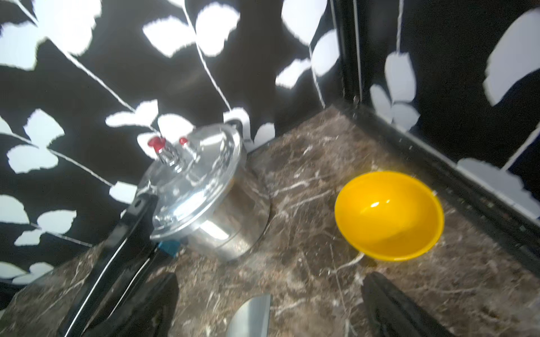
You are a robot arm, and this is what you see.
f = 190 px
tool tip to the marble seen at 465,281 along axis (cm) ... 7
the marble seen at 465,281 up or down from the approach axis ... down
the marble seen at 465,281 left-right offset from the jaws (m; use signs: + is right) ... 0.21
